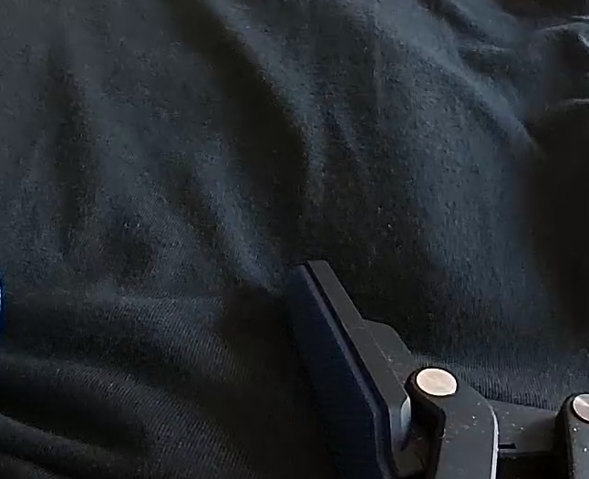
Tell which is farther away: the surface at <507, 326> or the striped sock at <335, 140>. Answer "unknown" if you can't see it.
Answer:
unknown
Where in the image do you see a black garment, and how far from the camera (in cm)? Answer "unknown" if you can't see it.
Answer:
<149, 73>, 15.1 cm
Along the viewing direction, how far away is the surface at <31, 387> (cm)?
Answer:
9.8
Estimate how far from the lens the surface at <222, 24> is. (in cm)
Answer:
16.4
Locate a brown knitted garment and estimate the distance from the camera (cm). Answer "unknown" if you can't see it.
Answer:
unknown
